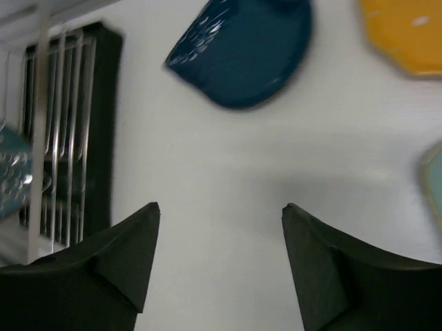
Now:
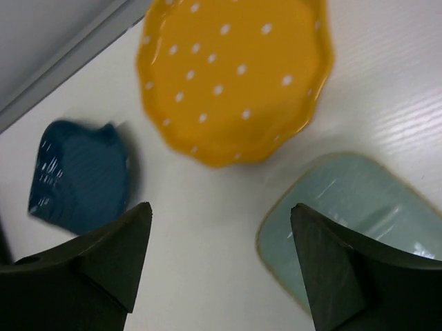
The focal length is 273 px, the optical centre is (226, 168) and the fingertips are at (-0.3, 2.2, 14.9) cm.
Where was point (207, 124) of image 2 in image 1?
[422, 29]
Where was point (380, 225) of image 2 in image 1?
out of view
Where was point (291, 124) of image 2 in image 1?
out of view
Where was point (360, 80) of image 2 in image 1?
out of view
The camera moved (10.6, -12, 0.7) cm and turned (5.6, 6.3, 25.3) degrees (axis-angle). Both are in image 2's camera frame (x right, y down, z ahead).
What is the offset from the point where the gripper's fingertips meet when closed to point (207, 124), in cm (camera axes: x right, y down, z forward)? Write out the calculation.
Match in image 1: (422, 29)
Lens distortion: small
With the camera's turn undone = (422, 29) rotated by (-5.6, -6.3, -25.3) degrees = (309, 11)
Shift in y = 11 - 124 = -113 px
Pixels from centre = 11 - 168 = -157 px
Depth = (focal length * move down - pixels from centre * move ahead) / shift = (273 * (-12) - (-157) * 0.7) / (-113) = (-3276 - (-109.9)) / (-113) = -3166.1 / (-113) = 28.0 cm
Right of the camera = (x - centre x) * depth / focal length = (207 - 226) * 28.0 / 273 = -1.9 cm
Down from the camera = (y - centre y) * depth / focal length = (124 - 168) * 28.0 / 273 = -4.5 cm
From the fingertips = (right, down, depth) - fingertips = (-1.9, -4.5, 28.0) - (-0.3, 2.2, 14.9) = (-1.6, -6.7, 13.1) cm
Between the fingers? no
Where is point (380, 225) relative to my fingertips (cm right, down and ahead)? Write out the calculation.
Match in image 1: out of view, so can't triangulate
Estimated depth ≈ 20.0 cm
Right of the camera ≈ 11.5 cm
Down from the camera ≈ 4.2 cm
From the fingertips = (right, down, depth) - fingertips = (11.5, 4.2, 20.0) - (-0.3, 2.2, 14.9) = (11.8, 2.0, 5.1) cm
Between the fingers? no
